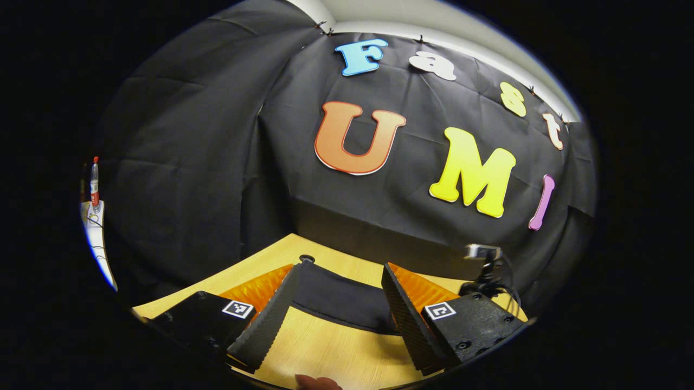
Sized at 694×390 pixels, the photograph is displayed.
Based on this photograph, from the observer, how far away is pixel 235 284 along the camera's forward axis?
0.286 metres

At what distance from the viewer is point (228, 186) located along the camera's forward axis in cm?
56.0

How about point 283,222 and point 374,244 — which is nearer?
point 374,244

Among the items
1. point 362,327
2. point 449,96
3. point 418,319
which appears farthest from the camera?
point 449,96

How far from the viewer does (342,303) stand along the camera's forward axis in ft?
1.102

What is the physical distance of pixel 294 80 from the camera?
56.0 centimetres

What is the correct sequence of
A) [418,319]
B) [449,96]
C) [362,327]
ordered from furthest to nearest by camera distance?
[449,96], [362,327], [418,319]

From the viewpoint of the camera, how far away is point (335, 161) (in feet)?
1.961

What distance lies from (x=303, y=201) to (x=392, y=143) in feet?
1.299

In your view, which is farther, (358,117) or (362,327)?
(358,117)

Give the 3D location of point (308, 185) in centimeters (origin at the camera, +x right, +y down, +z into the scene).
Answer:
(-13.4, -5.1, 61.7)

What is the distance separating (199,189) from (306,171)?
0.412m

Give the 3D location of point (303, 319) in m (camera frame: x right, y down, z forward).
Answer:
(-0.083, 0.275, 0.257)

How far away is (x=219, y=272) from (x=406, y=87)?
0.935 m

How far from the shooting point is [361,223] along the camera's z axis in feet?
1.884

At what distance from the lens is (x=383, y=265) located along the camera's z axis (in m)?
0.612

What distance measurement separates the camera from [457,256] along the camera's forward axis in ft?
1.710

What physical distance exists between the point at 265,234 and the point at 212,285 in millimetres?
489

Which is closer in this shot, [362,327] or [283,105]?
[362,327]

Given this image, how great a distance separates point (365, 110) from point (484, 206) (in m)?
0.605

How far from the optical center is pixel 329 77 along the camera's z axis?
0.600 metres

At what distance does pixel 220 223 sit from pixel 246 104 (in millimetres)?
542

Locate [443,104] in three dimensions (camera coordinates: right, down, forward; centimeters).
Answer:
(38.3, -41.3, 50.6)
